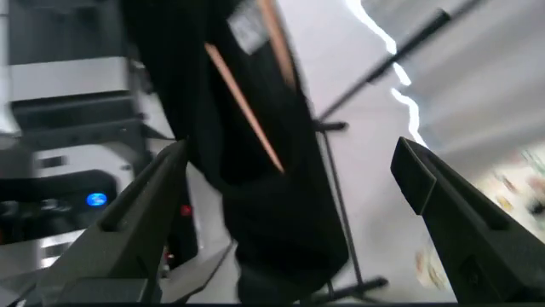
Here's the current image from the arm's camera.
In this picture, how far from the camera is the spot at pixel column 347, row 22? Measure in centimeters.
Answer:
151.6 cm
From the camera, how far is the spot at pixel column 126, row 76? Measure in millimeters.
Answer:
376 mm
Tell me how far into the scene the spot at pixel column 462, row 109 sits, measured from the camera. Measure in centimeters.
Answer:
116.0 cm
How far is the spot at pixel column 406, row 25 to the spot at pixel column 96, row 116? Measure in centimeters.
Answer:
148.2 cm
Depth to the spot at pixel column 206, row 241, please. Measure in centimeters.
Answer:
77.3 cm
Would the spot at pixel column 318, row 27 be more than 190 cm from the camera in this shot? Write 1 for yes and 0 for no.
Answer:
0
